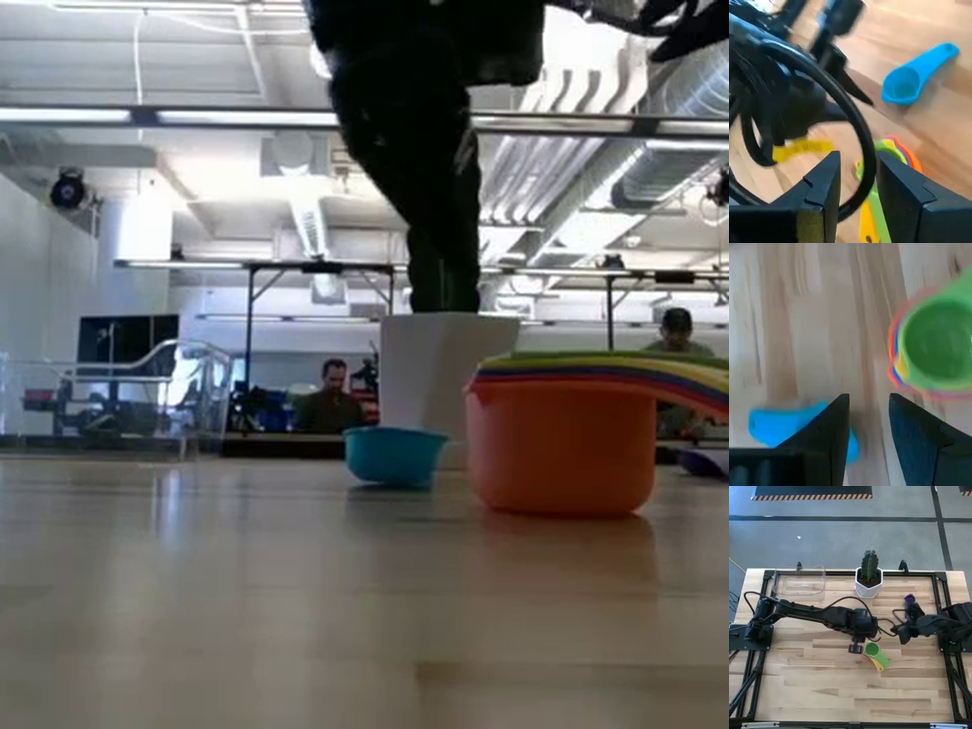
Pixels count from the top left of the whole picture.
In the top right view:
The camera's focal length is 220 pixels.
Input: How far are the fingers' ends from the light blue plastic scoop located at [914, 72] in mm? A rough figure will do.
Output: about 278mm
